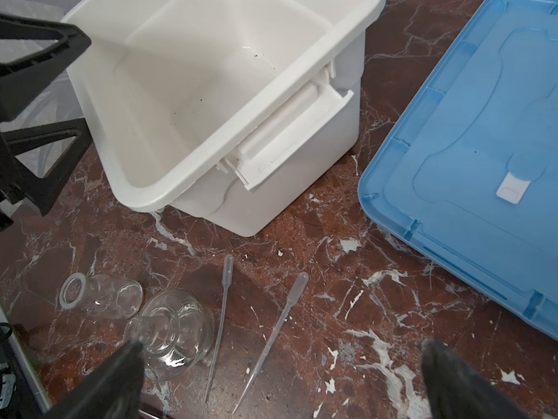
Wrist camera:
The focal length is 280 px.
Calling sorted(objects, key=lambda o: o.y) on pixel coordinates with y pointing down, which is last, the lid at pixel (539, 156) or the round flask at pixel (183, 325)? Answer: The round flask
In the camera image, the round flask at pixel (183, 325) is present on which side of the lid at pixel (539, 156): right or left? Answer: Left
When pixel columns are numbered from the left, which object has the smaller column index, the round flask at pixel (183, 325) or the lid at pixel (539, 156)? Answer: The round flask
